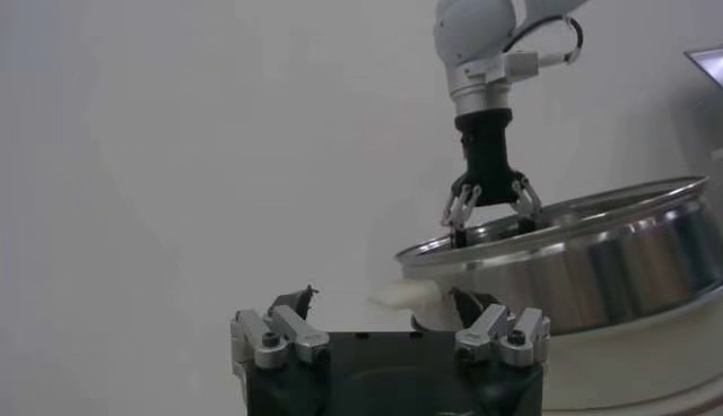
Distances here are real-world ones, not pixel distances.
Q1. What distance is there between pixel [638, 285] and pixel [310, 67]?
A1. 58.3cm

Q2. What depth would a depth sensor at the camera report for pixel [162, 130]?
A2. 57.4cm

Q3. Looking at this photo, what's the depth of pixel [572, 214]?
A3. 48.3cm

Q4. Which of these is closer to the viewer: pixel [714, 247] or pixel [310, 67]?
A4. pixel [714, 247]

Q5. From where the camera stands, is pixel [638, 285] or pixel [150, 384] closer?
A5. pixel [638, 285]

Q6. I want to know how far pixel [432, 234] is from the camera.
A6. 69.7cm

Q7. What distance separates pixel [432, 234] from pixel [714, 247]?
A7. 44.9cm

